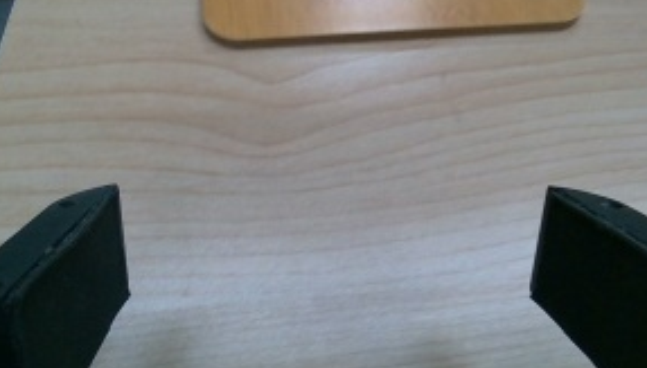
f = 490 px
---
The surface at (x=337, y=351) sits one hundred seventeen millimetres from the camera.
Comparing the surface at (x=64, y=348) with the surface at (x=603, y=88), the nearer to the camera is the surface at (x=64, y=348).
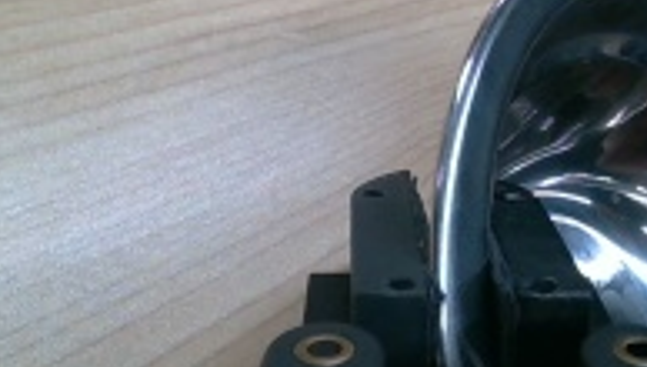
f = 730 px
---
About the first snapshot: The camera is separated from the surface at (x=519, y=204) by one hundred forty-four millimetres.
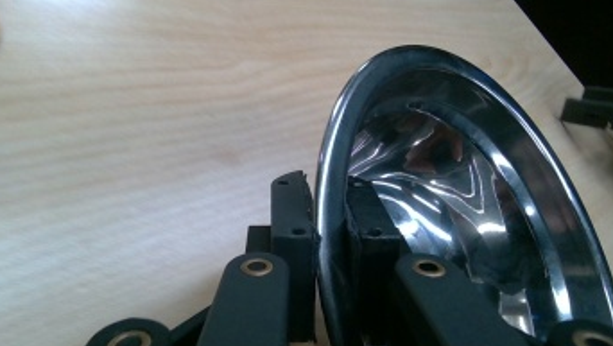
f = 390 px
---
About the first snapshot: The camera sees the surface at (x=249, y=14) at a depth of one hundred seventy-one millimetres.
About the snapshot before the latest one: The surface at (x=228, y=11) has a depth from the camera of one hundred fifty-six millimetres.
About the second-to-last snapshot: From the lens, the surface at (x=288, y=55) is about one hundred fifty-eight millimetres away.
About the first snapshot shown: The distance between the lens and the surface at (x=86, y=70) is one hundred fifty-six millimetres.
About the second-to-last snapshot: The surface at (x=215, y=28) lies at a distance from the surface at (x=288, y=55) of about sixteen millimetres.
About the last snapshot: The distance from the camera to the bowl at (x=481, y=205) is one hundred seventy-four millimetres.
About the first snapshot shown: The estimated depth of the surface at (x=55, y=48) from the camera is one hundred sixty millimetres.
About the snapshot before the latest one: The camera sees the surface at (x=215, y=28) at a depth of one hundred fifty-three millimetres.
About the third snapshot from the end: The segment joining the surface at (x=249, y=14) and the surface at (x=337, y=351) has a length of one hundred seventeen millimetres.
